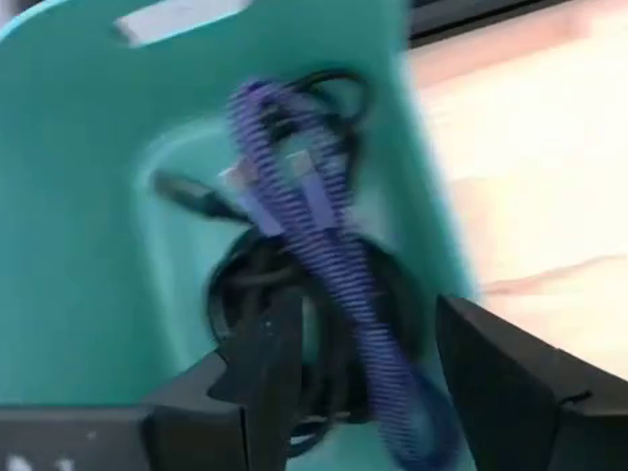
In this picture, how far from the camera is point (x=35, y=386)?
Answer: 5.2 in
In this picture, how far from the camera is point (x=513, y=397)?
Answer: 2.7 in
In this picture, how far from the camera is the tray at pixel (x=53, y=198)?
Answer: 6.3 in
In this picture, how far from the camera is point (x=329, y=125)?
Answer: 7.1 in
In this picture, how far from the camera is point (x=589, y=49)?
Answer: 7.2 in
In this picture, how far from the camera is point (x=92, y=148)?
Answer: 7.0 in
